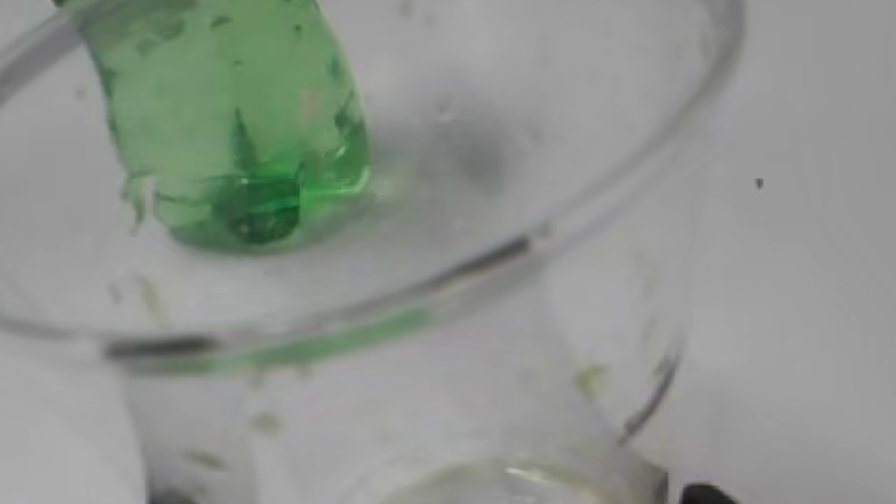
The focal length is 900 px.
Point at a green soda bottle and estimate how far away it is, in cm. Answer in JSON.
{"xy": [238, 127], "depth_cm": 20.0}
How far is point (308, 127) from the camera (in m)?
0.207
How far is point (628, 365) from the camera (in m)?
0.170
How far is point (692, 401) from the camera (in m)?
0.162
